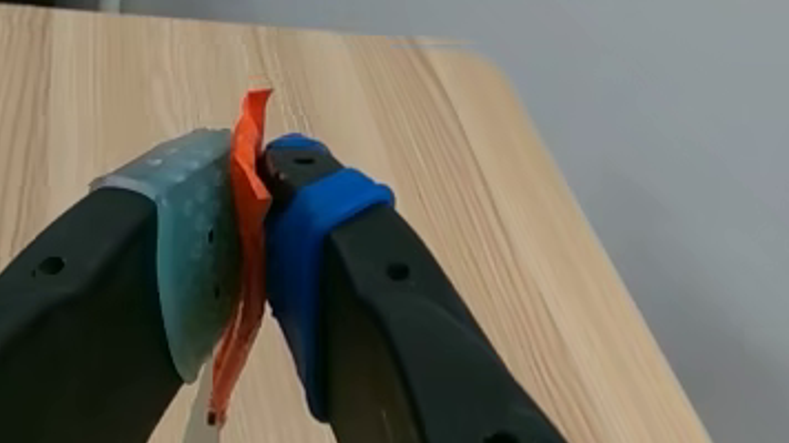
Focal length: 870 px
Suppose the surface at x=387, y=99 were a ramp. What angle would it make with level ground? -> Roughly 0°
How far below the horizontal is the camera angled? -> Roughly 43°
